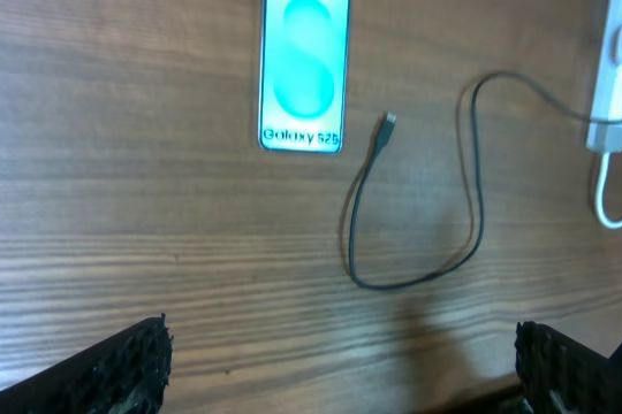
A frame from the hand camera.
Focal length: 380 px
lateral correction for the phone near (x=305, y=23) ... left: 3.5 cm
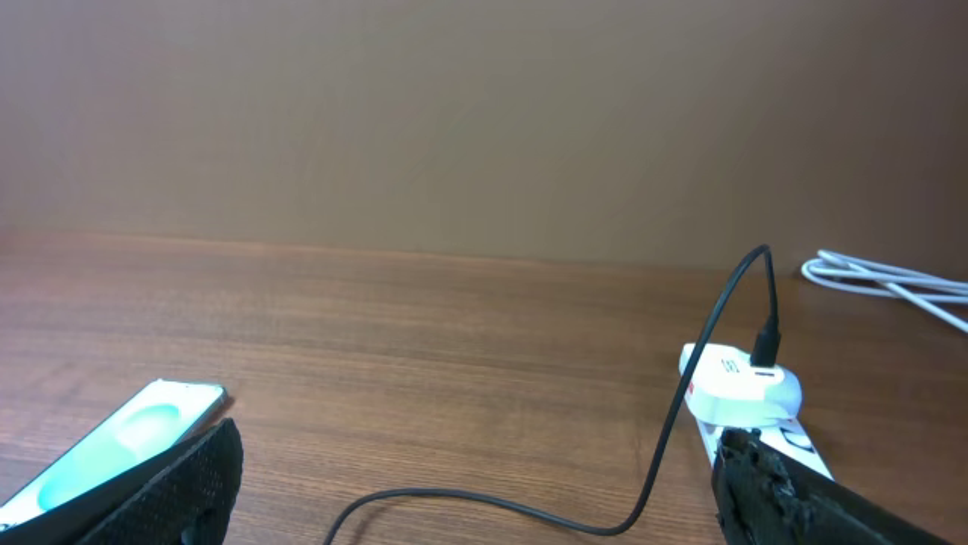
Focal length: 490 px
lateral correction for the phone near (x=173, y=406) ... left: 23.2 cm
